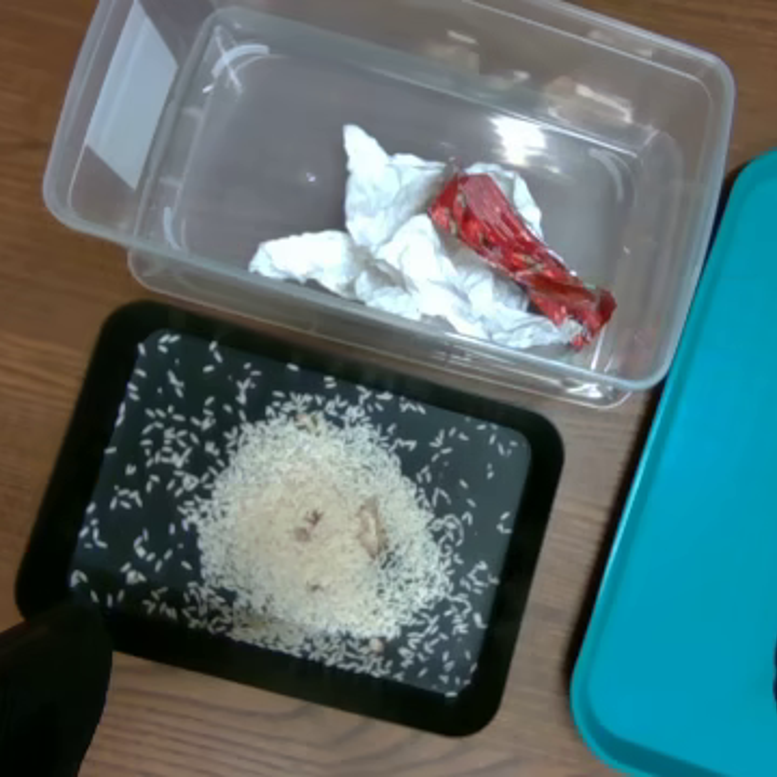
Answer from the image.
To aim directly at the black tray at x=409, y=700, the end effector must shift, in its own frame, down.
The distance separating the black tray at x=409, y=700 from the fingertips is 36 centimeters.
